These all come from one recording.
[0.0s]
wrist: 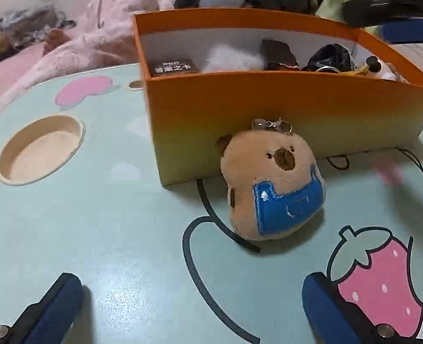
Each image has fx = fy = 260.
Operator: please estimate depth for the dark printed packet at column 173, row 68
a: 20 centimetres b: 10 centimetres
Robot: a: 20 centimetres
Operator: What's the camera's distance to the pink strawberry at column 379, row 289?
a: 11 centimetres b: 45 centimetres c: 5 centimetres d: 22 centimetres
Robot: a: 11 centimetres
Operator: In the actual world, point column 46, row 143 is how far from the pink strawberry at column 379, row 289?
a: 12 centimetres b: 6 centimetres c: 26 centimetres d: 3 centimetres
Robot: c: 26 centimetres
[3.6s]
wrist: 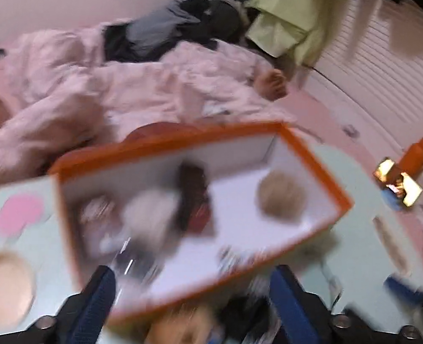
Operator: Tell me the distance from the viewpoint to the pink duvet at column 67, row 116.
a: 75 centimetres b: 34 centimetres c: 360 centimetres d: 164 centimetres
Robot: b: 34 centimetres
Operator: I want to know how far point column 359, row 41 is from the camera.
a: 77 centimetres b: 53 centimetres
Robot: a: 77 centimetres
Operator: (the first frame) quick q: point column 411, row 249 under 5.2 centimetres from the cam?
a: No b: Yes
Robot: a: No
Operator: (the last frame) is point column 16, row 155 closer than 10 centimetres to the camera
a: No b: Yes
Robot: a: No
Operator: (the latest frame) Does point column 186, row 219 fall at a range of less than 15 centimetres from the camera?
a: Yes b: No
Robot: b: No
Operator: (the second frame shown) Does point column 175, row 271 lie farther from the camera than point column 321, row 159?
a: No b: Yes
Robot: a: No
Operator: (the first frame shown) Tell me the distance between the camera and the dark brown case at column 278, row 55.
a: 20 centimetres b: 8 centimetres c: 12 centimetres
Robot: a: 20 centimetres
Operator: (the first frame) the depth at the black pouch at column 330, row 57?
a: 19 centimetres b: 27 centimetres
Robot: a: 19 centimetres
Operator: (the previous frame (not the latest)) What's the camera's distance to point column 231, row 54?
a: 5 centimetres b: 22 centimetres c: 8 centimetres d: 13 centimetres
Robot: b: 22 centimetres
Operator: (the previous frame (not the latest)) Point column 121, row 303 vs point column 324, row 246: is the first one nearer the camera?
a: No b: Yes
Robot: b: Yes
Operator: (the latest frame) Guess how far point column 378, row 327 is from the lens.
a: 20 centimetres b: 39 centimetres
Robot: a: 20 centimetres
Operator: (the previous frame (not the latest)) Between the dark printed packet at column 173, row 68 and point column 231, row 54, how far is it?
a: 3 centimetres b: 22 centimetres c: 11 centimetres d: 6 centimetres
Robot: d: 6 centimetres
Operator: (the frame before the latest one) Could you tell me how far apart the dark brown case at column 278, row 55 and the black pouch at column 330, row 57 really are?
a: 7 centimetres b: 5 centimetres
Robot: b: 5 centimetres
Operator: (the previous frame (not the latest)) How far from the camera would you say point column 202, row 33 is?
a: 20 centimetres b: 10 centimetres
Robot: a: 20 centimetres
